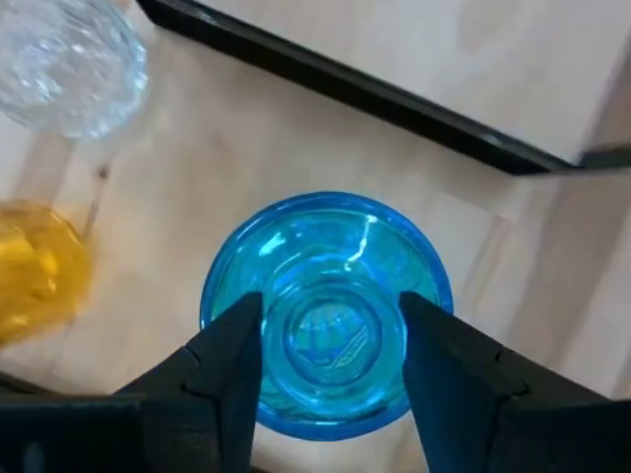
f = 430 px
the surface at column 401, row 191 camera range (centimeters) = 22.0
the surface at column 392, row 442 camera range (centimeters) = 22.8
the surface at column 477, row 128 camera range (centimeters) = 17.7
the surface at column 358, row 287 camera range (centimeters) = 10.5
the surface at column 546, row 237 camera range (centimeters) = 22.7
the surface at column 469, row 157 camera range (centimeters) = 22.0
